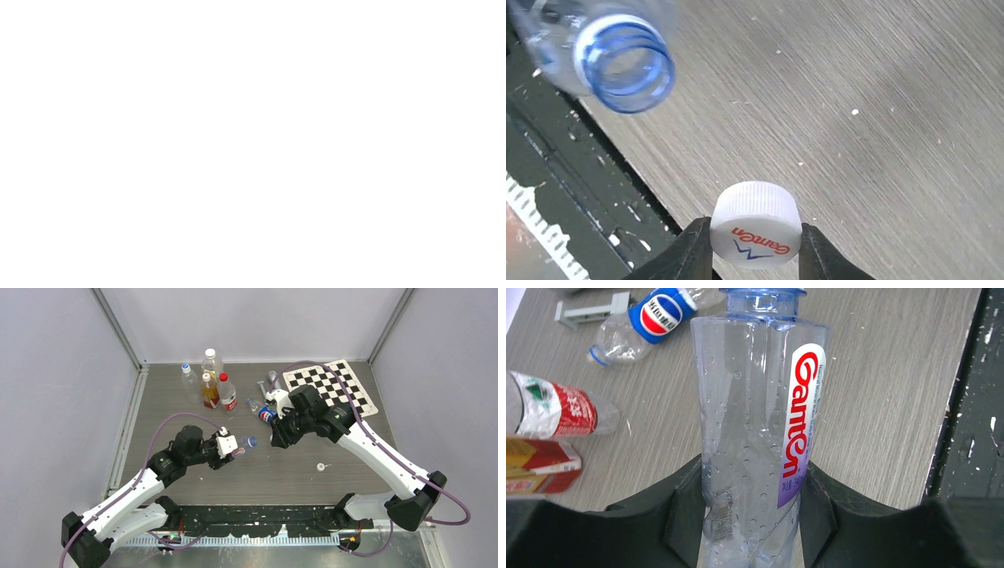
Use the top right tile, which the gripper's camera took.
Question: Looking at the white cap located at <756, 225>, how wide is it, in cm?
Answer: roughly 2.8 cm

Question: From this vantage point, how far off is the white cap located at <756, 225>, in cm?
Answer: roughly 13.0 cm

